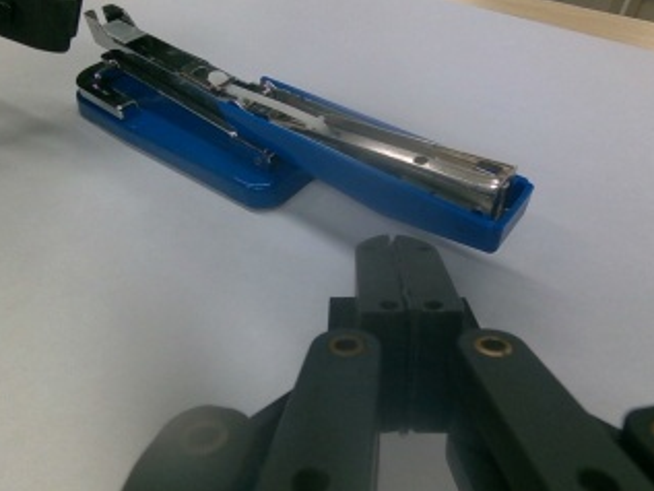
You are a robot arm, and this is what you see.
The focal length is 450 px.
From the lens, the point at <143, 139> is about 20 cm away.
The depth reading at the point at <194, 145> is 19 cm.
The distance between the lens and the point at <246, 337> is 14 cm.
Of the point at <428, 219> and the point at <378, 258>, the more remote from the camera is the point at <428, 219>.
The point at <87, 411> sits 13 cm from the camera.
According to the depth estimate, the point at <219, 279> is 15 cm from the camera.
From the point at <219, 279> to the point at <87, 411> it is 5 cm.
